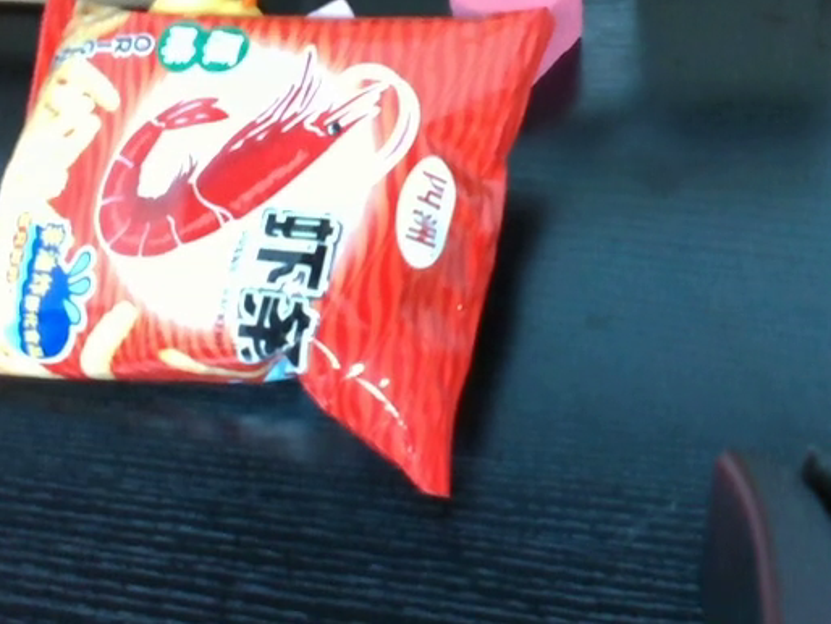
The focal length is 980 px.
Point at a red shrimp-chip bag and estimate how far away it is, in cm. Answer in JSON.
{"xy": [244, 199], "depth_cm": 31.1}
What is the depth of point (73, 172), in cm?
34.2
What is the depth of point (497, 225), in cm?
32.4
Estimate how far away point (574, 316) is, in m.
0.35
